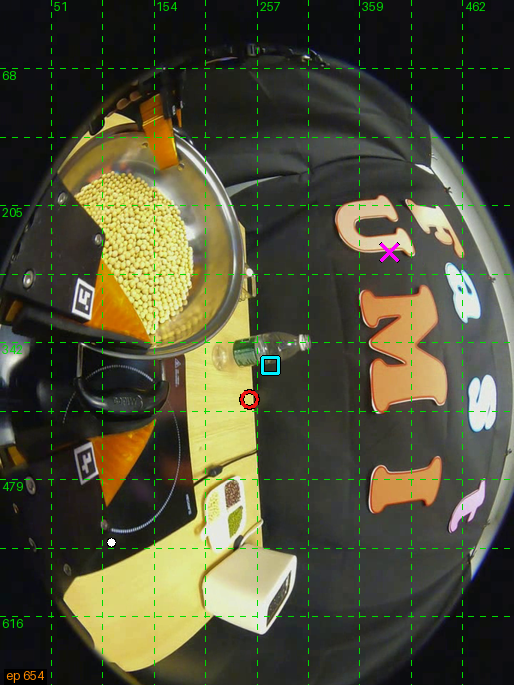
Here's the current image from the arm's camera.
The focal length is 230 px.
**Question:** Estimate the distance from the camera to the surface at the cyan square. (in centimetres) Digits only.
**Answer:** 72.8

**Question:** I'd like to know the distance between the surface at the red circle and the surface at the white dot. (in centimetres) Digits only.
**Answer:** 53.7

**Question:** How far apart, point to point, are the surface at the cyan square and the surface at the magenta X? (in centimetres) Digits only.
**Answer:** 62.1

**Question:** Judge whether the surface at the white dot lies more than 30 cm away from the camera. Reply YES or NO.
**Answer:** NO

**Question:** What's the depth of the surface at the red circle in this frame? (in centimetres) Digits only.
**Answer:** 63.2

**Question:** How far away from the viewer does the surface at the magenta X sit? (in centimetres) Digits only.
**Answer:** 61.9

